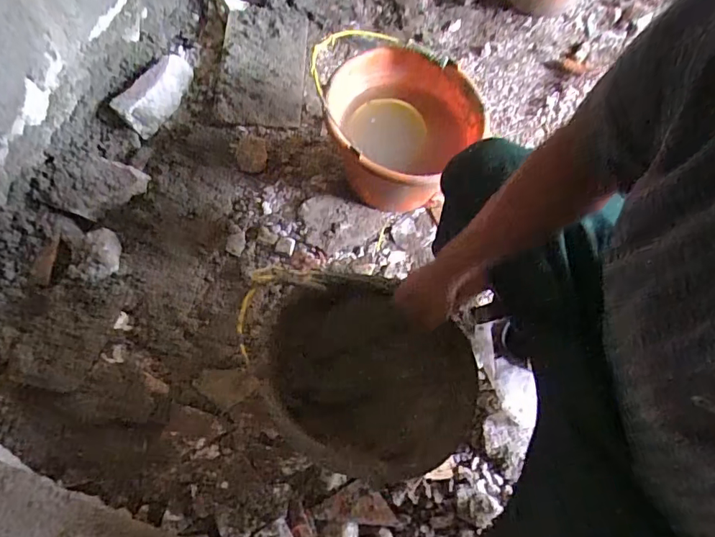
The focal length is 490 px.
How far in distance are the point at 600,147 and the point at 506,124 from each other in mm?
681

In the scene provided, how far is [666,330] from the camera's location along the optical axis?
10.69 inches

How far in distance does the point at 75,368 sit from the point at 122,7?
78.0cm

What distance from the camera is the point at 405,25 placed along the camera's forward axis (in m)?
1.160

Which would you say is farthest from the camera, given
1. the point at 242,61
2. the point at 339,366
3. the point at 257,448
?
the point at 242,61

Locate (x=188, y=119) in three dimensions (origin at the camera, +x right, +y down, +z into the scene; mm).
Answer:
(-362, -318, 1048)

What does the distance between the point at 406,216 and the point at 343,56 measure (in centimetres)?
43.5

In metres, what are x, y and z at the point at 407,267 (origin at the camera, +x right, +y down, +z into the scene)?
(0.093, -0.002, 0.909)

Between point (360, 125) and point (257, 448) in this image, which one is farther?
point (360, 125)

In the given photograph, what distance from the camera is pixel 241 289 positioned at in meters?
0.904

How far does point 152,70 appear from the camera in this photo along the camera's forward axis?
3.466ft

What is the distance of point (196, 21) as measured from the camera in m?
1.199

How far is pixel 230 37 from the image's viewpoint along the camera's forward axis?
1111mm

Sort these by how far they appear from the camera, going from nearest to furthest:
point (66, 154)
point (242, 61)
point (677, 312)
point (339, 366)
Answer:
point (677, 312) → point (339, 366) → point (66, 154) → point (242, 61)

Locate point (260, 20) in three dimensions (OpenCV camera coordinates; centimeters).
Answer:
(-22.5, -57.2, 113.1)

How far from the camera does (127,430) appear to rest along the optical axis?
2.645 feet

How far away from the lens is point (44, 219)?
94.8 cm

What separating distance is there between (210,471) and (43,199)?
2.012 feet

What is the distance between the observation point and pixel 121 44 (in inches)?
42.67

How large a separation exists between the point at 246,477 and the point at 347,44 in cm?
88.7

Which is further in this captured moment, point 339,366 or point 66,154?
point 66,154

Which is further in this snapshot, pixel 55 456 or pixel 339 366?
pixel 55 456

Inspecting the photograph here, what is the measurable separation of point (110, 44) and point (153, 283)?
0.552 metres
